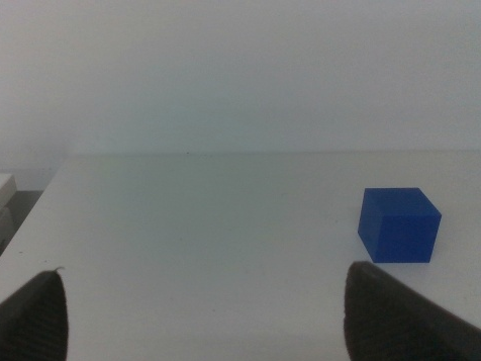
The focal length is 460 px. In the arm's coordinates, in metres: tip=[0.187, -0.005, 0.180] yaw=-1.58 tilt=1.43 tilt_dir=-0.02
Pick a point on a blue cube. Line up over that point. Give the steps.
Blue cube: at (400, 216)
Spot straight below the gripper: below the image
Offset right in the image ≈ 0.177 m
Offset up in the image ≈ 0.236 m
Image right, in the arm's axes = (cos(yaw), sin(yaw)) = (cos(-1.58), sin(-1.58)) = (-0.009, -1.000)
Image up, in the arm's axes = (-sin(yaw), cos(yaw)) = (1.000, -0.009)
Move = offset right × image right + offset up × image up = 0.177 × (-0.009, -1.000) + 0.236 × (1.000, -0.009) = (0.234, -0.179) m
New position = tip + move = (0.187, -0.005) + (0.234, -0.179) = (0.421, -0.184) m
Length of the move = √(0.234² + (-0.179)²) = 0.295 m
Lined up to begin with (within 0.02 m)? 0.295 ≥ 0.02, so no
